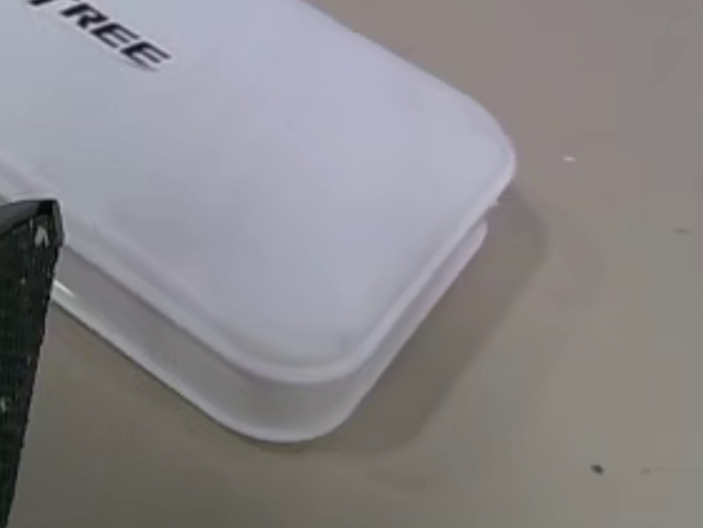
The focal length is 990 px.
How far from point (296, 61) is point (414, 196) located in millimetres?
44

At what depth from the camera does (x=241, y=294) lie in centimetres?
18.1

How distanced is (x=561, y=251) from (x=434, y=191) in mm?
41

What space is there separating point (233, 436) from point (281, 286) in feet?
0.099

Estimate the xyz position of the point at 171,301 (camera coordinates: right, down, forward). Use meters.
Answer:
(-0.032, 0.006, 0.178)

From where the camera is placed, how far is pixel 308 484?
0.187 metres

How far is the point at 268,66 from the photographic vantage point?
22.0 centimetres

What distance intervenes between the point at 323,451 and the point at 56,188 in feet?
0.234

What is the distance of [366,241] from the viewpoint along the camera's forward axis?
19.6cm

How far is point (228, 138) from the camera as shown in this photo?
0.203 meters

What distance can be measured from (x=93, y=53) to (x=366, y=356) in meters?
0.089

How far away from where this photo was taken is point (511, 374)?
209mm

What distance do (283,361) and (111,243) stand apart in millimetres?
38

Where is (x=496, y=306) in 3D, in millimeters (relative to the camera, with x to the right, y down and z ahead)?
(32, 9, 220)

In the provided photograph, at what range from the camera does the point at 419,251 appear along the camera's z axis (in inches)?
7.81

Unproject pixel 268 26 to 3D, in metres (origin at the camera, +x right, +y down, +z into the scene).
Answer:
(-0.019, -0.056, 0.227)

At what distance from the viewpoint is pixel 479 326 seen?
0.710 ft

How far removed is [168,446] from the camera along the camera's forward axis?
0.186 meters
